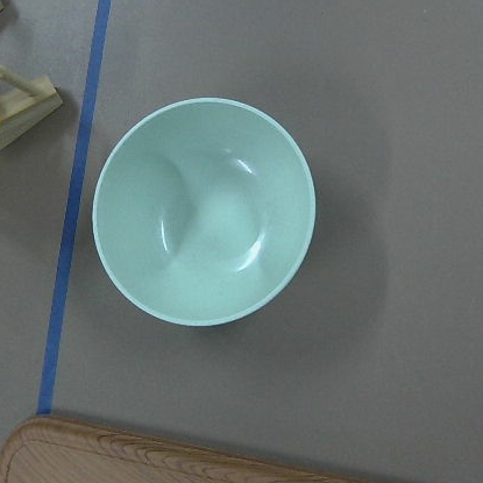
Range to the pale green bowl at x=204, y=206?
about 37.0 centimetres
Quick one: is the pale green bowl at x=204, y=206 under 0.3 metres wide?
yep
